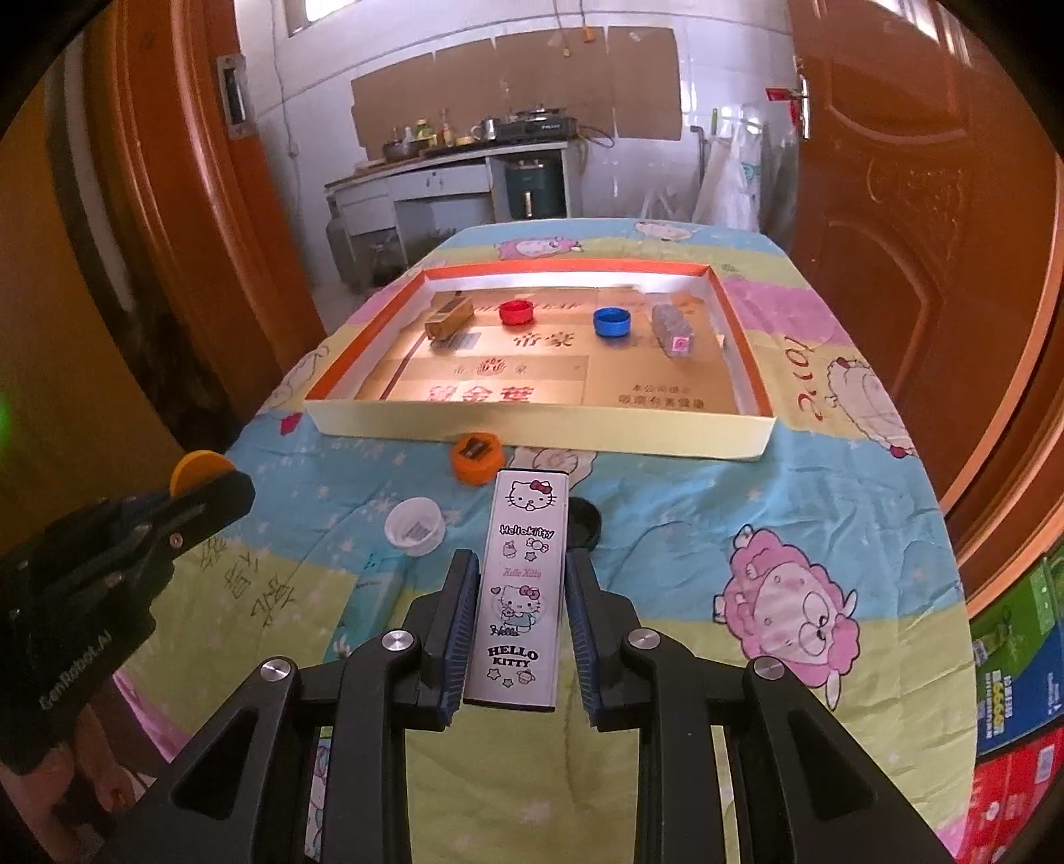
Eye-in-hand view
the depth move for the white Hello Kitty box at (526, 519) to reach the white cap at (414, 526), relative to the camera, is farther
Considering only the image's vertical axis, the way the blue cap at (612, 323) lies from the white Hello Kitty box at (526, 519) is up.
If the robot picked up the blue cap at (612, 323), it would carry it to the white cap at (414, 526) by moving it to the left in the frame.
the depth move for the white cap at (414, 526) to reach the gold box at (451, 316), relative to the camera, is farther
